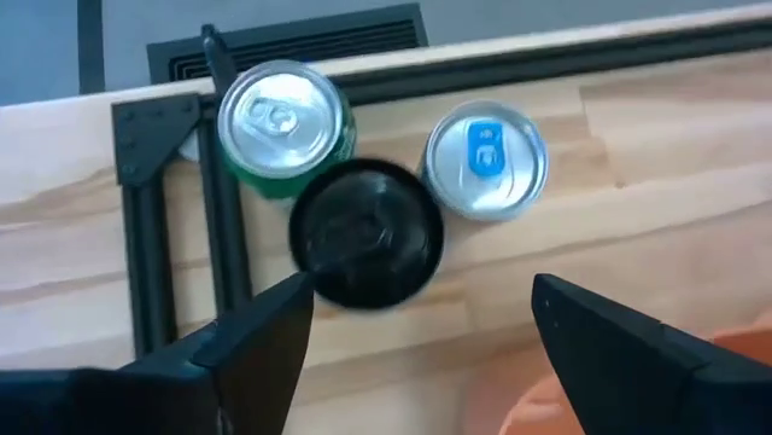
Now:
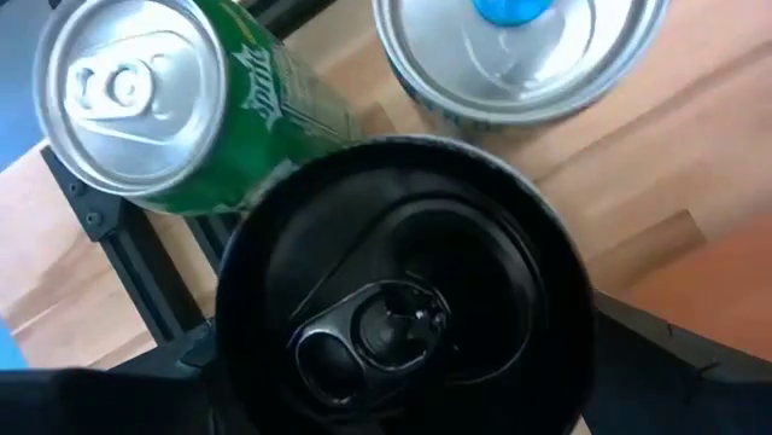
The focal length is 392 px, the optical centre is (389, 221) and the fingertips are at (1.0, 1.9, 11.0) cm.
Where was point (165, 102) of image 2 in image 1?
[296, 134]
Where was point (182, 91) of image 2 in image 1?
[306, 133]
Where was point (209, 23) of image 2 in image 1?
[339, 108]
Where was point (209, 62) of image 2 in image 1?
[329, 126]
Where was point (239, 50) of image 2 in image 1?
[345, 127]
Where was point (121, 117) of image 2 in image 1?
[267, 131]
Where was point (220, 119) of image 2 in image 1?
[324, 157]
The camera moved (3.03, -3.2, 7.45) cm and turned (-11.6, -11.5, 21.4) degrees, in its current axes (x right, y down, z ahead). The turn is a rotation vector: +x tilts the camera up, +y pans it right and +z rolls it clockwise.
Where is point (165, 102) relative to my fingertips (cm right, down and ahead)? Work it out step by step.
Match in image 1: (296, 134)
Lens distortion: small
With the camera's turn undone = (296, 134) rotated by (11.6, 11.5, -21.4) degrees = (331, 80)
Parallax in x = 331 − 165 = 166 px
Pixels from centre = 331 − 389 = -58 px
Depth = (focal length × move right − pixels from centre × move ahead) / parallax = (392 × 3.03 − (-58) × 7.45) / 166 = (1187.76 − (-432.1)) / 166 = 1619.86 / 166 = 9.8 cm
Right of the camera = (x − centre x) × depth / focal length = (165 − 389) × 9.8 / 392 = -5.6 cm
Down from the camera = (y − centre y) × depth / focal length = (102 − 221) × 9.8 / 392 = -3.0 cm
From the fingertips = (right, down, depth) − fingertips = (-5.6, -3.0, 9.8) − (1.0, 1.9, 11.0) = (-6.6, -4.9, -1.2) cm
If I closed now, would that point be between the fingertips? no
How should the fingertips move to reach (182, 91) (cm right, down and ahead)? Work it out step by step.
Match in image 1: (306, 133)
Lens distortion: small
With the camera's turn undone = (306, 133) rotated by (11.6, 11.5, -21.4) degrees = (340, 74)
Parallax in x = 340 − 182 = 158 px
Pixels from centre = 340 − 389 = -49 px
Depth = (focal length × move right − pixels from centre × move ahead) / parallax = (392 × 3.03 − (-49) × 7.45) / 158 = (1187.76 − (-365.05)) / 158 = 1552.81 / 158 = 9.8 cm
Right of the camera = (x − centre x) × depth / focal length = (182 − 389) × 9.8 / 392 = -5.2 cm
Down from the camera = (y − centre y) × depth / focal length = (91 − 221) × 9.8 / 392 = -3.2 cm
From the fingertips = (right, down, depth) − fingertips = (-5.2, -3.2, 9.8) − (1.0, 1.9, 11.0) = (-6.2, -5.1, -1.2) cm
If I closed now, would that point be between the fingertips? no
